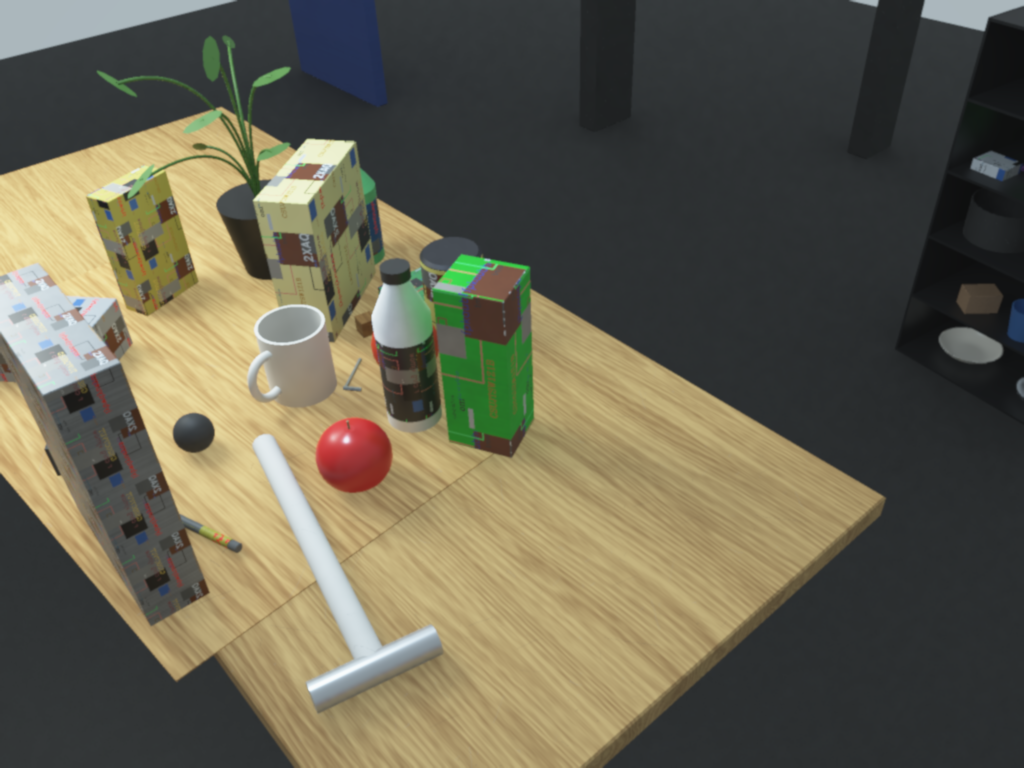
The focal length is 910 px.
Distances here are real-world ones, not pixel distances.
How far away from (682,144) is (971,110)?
62.60 inches

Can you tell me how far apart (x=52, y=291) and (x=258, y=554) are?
29.8 centimetres

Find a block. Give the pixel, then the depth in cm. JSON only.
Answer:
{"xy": [364, 324], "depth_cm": 112.1}

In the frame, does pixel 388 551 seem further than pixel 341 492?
No

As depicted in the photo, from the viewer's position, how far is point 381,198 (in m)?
3.362

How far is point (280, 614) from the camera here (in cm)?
80.8

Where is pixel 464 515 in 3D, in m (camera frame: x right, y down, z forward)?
(-0.047, 0.129, 0.893)

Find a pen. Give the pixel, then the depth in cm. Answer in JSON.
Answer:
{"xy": [211, 534], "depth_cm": 87.1}

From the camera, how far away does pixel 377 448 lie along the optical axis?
88.7 cm

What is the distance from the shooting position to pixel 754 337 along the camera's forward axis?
2.607m

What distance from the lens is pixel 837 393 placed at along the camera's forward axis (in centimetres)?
240.1

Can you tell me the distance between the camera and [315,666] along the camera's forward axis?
765mm

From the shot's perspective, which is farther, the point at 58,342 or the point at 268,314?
the point at 268,314

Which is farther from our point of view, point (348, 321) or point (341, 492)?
point (348, 321)

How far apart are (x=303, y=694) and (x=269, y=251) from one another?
1.719 ft

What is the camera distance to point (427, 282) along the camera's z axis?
42.21 inches

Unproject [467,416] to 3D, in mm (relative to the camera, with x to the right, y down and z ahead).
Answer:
(-46, 33, 938)

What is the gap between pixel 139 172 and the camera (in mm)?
1141

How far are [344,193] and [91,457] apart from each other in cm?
52.4
